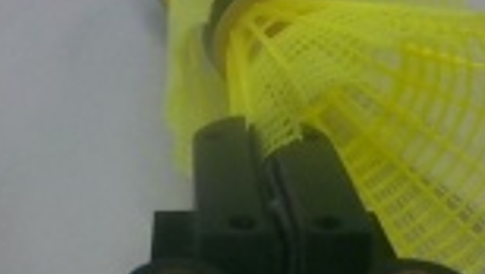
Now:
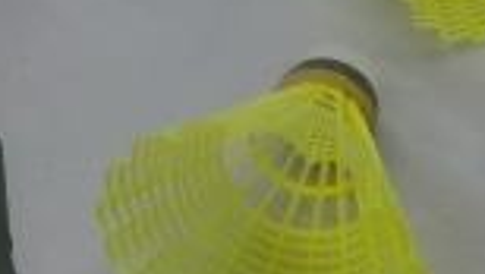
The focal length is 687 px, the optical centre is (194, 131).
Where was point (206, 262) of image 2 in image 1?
out of view
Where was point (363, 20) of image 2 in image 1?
hidden
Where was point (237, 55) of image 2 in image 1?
out of view
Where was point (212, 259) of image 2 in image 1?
out of view
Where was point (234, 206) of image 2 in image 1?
out of view
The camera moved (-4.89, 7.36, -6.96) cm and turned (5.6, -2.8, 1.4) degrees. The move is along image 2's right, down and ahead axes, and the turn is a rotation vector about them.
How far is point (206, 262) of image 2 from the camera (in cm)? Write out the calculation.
Same point in image 1: out of view, so can't triangulate
Depth by eye: about 15.7 cm
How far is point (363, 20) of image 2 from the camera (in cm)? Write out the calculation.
Same point in image 1: hidden, so can't triangulate
Depth by eye: about 21.5 cm
